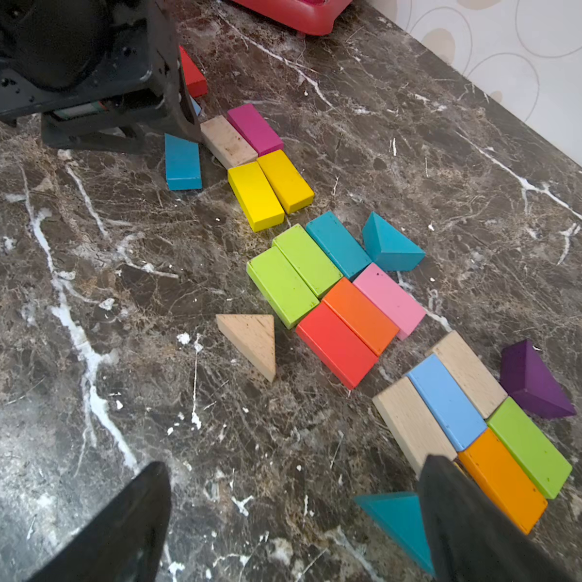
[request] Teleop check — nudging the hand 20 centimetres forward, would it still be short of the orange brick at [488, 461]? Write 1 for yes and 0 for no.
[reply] 0
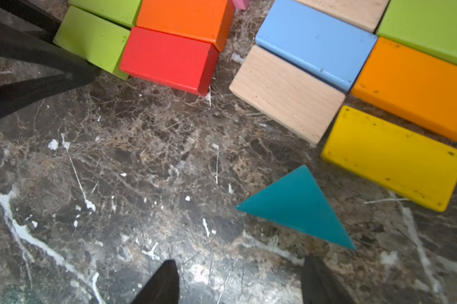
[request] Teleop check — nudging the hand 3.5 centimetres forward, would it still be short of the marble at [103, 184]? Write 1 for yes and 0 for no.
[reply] 1
